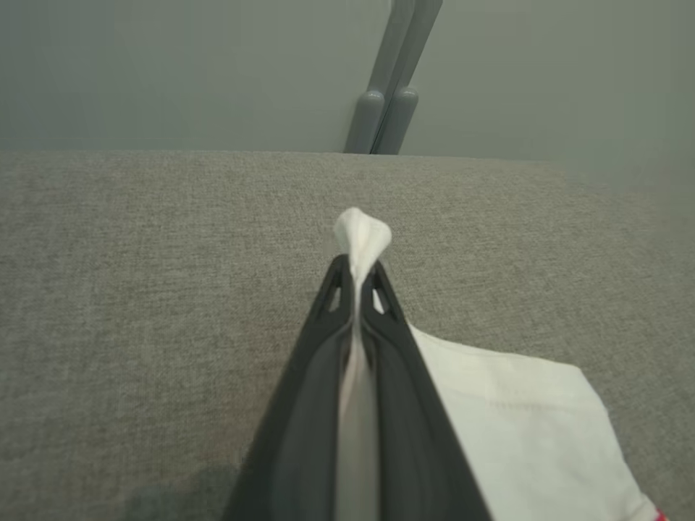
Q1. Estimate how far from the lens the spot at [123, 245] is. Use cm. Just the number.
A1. 11.7

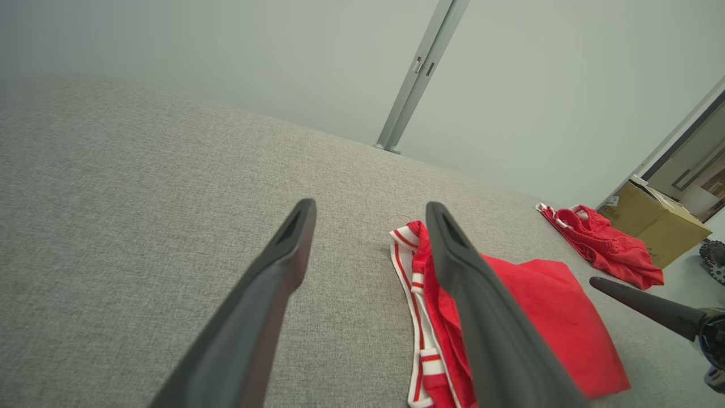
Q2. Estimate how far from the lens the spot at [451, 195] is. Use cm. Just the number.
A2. 38.5

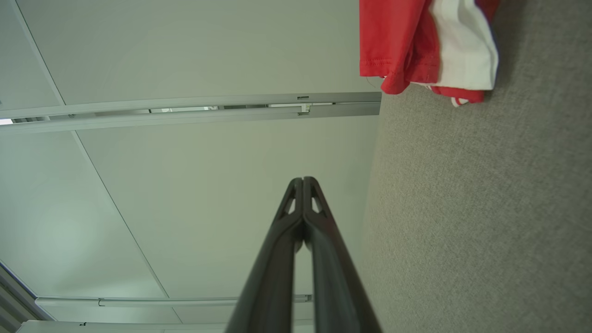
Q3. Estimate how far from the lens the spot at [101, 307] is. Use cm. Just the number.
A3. 103.0

